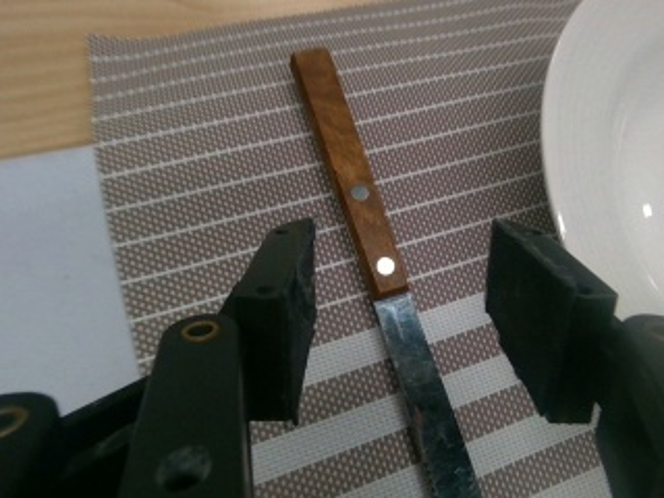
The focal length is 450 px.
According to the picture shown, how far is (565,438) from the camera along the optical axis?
152mm

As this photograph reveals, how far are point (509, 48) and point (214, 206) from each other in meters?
0.147

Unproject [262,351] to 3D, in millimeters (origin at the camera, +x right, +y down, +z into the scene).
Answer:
(-12, 18, 79)

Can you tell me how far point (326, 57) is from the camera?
0.175 meters

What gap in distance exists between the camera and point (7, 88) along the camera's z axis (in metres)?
0.185

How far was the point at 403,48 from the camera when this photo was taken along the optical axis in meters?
0.194

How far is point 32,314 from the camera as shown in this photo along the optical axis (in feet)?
0.484

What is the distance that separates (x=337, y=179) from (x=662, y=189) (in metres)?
0.136

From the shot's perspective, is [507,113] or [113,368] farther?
[507,113]

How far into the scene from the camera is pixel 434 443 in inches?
5.66

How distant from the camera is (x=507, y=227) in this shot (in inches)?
3.83

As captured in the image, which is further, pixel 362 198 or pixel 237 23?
pixel 237 23

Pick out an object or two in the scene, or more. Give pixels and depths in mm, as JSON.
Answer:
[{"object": "steel blade", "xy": [374, 258], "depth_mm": 154}]

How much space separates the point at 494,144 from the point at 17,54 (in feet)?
0.655

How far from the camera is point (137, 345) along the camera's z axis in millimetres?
148

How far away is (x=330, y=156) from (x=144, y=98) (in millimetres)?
77

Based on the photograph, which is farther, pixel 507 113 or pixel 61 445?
pixel 507 113

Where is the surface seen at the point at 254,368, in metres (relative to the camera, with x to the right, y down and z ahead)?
(-0.014, 0.021, 0.080)
